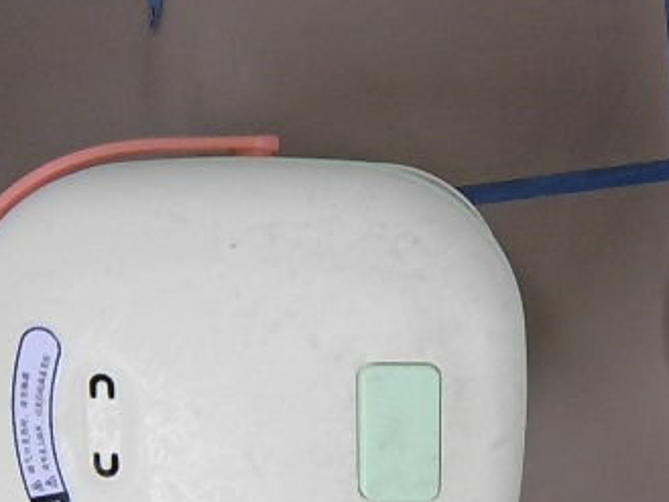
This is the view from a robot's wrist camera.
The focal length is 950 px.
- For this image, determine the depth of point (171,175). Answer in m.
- 0.304 m
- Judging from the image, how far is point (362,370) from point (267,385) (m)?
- 0.030 m
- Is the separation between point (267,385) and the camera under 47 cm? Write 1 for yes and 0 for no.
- 1
